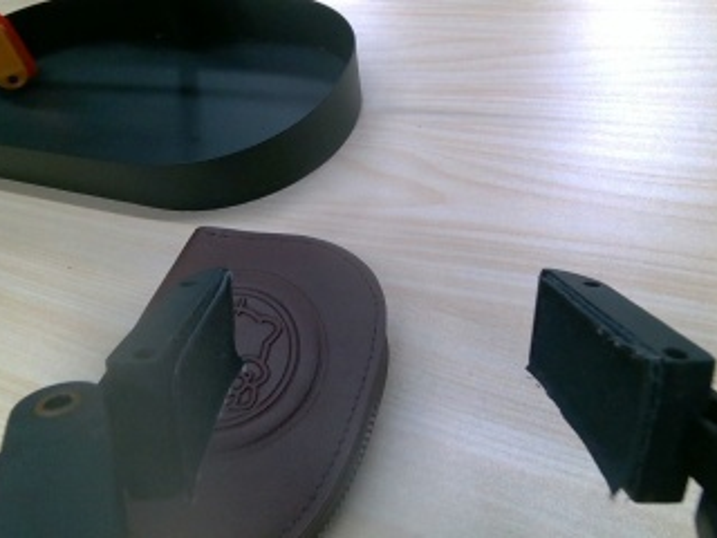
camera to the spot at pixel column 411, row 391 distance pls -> ~0.166 metres
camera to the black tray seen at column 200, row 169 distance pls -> ~0.212 metres
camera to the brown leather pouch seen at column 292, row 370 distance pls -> ~0.146 metres
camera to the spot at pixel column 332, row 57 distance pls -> ~0.292 metres
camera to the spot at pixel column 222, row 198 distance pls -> ~0.226 metres
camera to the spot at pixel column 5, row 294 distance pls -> ~0.215 metres
